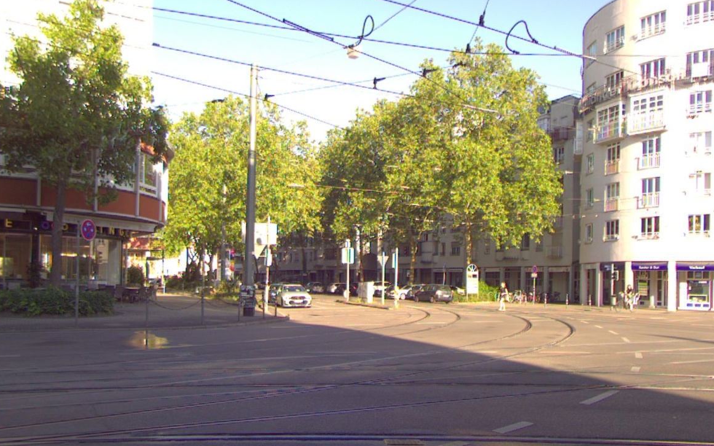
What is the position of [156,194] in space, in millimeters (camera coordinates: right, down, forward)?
(-10348, -1409, 30777)

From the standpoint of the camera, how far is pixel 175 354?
1050 cm

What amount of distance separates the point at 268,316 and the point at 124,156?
8.53 metres

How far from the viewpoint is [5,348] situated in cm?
1083

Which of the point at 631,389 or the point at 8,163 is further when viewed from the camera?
the point at 8,163

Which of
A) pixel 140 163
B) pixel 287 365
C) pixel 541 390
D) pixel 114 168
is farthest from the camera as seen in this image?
pixel 140 163

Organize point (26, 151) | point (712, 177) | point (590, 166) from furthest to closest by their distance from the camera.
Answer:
point (590, 166) → point (712, 177) → point (26, 151)

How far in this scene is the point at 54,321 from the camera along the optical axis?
688 inches

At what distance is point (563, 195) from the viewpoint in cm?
6091

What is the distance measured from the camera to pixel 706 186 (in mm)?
43771

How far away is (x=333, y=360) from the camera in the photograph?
412 inches

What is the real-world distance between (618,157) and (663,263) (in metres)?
8.47

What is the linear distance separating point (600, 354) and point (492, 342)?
2.63m

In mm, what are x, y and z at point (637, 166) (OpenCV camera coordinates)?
(20639, -3869, 46581)

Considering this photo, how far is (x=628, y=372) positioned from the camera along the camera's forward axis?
394 inches

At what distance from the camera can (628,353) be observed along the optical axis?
494 inches

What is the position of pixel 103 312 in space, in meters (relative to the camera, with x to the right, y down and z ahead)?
(-9.08, 3.06, 20.97)

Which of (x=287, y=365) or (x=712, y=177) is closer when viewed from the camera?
(x=287, y=365)

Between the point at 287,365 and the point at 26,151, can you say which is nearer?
the point at 287,365

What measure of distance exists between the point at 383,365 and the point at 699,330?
14.1m

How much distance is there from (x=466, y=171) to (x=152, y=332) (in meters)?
35.4

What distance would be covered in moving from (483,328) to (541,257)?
46.9m

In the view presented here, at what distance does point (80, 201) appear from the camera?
26.1 meters
